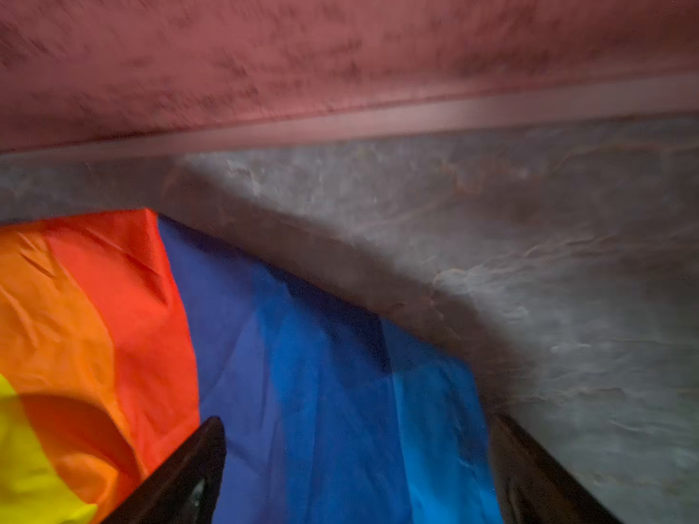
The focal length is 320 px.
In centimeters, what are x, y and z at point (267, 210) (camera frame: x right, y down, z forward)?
(-5.9, -3.5, 22.9)

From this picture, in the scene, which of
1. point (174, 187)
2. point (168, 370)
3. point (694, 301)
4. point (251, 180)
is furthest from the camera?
point (174, 187)

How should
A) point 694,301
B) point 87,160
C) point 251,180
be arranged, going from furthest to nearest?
point 87,160, point 251,180, point 694,301

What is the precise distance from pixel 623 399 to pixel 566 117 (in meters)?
0.127

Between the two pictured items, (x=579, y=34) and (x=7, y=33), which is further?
(x=7, y=33)

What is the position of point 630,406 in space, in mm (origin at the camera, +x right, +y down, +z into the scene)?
(119, 57, 135)

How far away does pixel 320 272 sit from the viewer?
0.670 ft

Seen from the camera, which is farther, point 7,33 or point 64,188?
point 64,188

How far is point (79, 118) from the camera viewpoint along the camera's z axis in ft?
1.036

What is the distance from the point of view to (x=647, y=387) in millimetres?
133

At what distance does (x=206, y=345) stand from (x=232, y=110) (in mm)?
174

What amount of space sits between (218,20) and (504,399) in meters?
0.231

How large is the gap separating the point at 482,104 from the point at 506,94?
13 millimetres

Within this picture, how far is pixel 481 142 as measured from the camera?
17.5cm

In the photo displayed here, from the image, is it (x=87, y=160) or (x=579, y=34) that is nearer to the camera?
(x=579, y=34)

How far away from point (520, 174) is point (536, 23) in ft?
0.205

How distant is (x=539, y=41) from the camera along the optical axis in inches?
5.84

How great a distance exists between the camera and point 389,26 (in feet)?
0.502

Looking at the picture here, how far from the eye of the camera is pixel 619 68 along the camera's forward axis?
15.3cm

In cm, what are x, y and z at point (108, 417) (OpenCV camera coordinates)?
(-15.0, 9.0, 20.2)

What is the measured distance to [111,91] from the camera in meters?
0.256

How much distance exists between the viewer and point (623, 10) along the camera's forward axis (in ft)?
0.419

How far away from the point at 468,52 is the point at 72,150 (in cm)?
41.8
